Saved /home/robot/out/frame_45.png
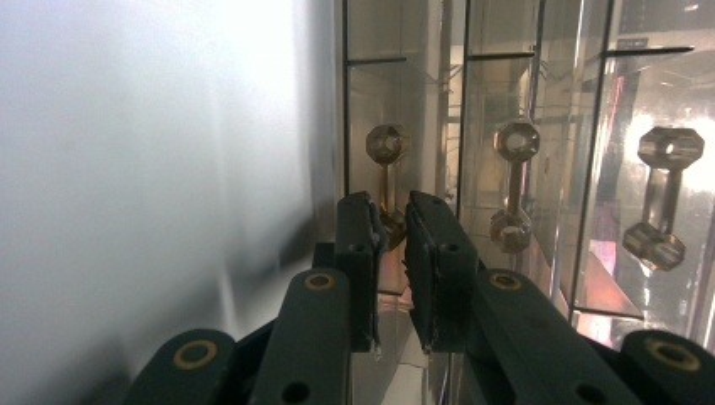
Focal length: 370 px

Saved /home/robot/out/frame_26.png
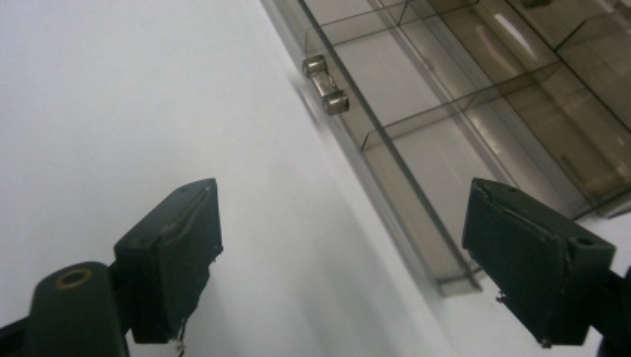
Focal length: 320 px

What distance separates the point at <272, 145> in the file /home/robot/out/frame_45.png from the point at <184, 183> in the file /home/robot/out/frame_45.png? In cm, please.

My estimate is 2.7 cm.

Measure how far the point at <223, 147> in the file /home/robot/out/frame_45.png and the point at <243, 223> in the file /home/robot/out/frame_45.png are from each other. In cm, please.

My estimate is 1.7 cm.

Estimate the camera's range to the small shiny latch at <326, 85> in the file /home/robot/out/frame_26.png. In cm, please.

Depth: 16.8 cm.

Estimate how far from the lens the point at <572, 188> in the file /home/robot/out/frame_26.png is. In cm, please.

Its depth is about 17.3 cm.

